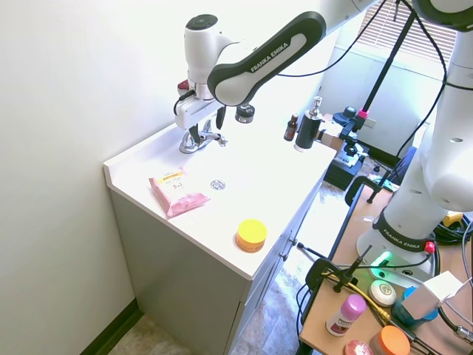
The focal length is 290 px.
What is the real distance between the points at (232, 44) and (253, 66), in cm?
11.6
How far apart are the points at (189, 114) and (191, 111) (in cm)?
0.9
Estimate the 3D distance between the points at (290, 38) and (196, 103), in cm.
30.6
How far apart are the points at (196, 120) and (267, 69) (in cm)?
28.6
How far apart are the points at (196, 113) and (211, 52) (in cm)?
17.5
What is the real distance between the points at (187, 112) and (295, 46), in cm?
32.2
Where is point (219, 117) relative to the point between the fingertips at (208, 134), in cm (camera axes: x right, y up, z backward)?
3.8, 4.6, 3.1
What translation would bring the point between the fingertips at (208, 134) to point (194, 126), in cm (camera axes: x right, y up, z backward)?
-2.8, 0.8, 9.5
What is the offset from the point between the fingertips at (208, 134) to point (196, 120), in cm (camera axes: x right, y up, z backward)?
-1.8, 2.1, 11.6
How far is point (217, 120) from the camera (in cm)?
89.0
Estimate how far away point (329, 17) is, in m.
0.498
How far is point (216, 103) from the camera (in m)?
0.803
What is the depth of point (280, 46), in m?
0.521
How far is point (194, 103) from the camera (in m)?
0.736
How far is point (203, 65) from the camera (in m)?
0.652
